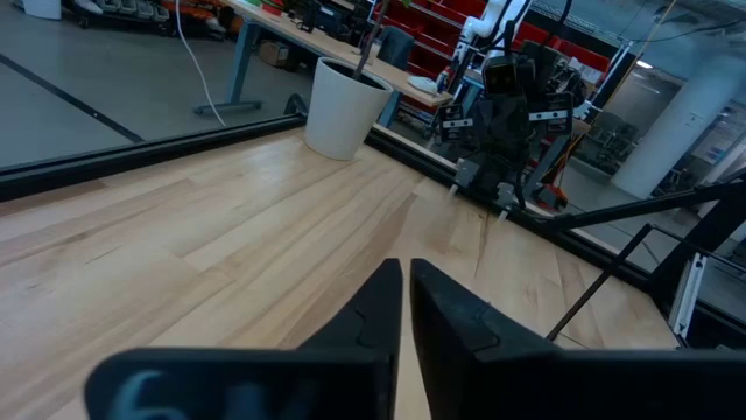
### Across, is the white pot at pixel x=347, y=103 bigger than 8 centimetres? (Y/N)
Y.

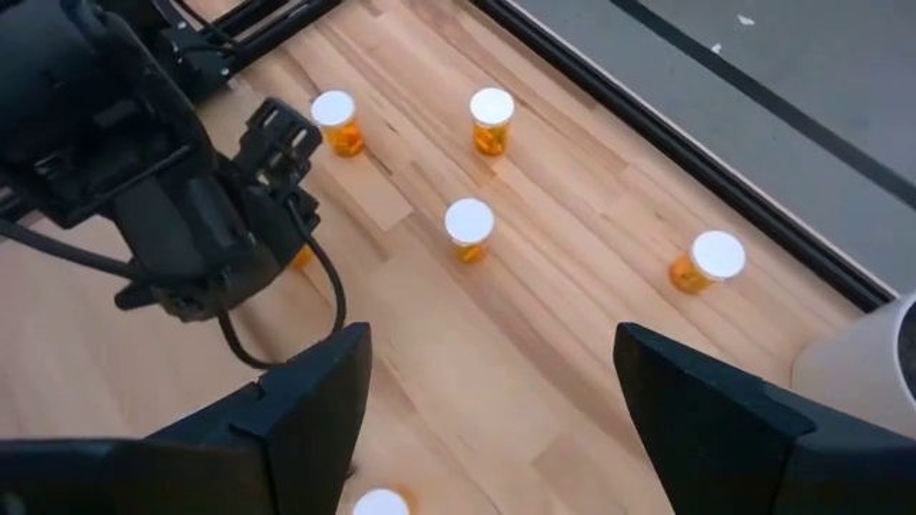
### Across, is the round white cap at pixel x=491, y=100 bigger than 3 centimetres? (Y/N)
Y.

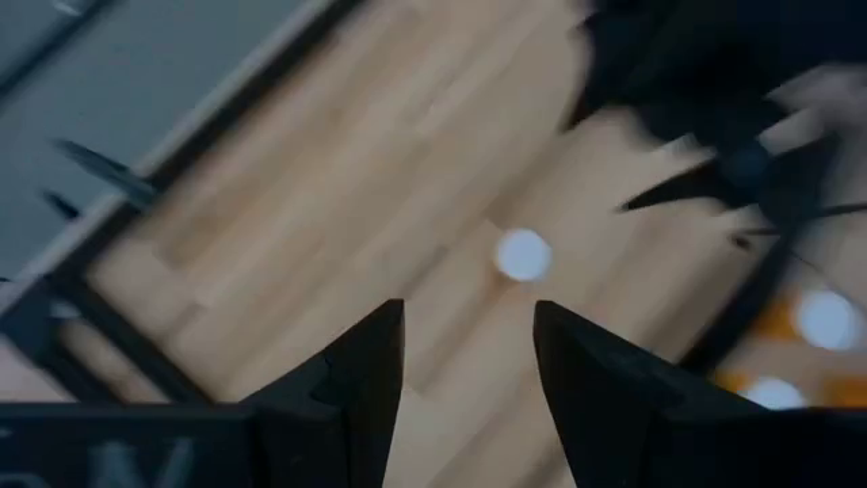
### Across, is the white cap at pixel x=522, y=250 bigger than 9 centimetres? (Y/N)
N.

